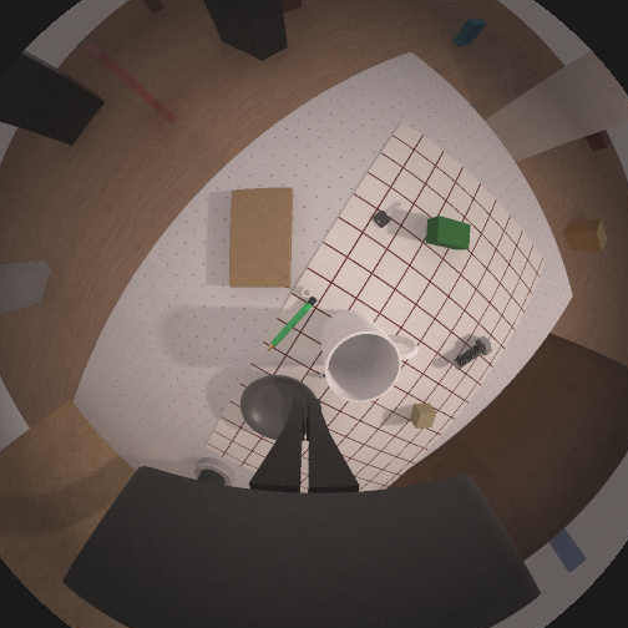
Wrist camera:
1. What's the depth of the key at (385, 216) in this frame? (in centimeters)
31.7
2. Need the camera-distance difference: the mug at (361, 356) minus the block at (447, 233). (in centimeters)
6.8
3. Does the box at (261, 237) lie farther from the camera than the bowl at (272, 403)? True or false?
False
